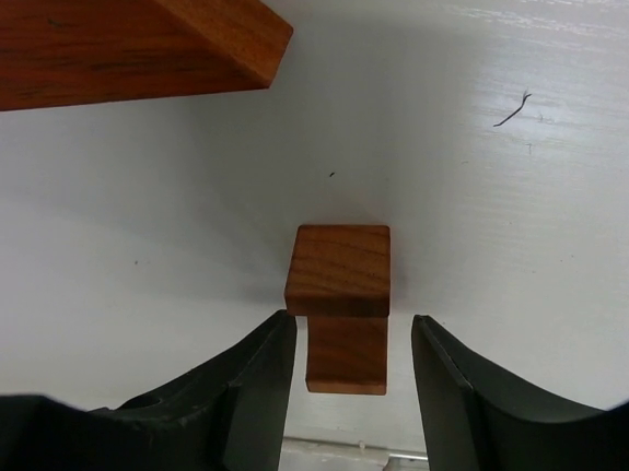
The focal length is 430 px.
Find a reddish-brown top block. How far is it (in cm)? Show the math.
Location: (341, 261)
Opposite edges: (290, 271), (389, 271)
Apparent size = 389 − 290 = 99 px
True size ≈ 3.0 cm
Distance from the camera = focal length × true size / apparent size = 430 × 3.0 / 99 = 13.0 cm
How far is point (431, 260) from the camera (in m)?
0.147
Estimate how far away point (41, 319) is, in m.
0.189
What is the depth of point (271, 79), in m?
0.077
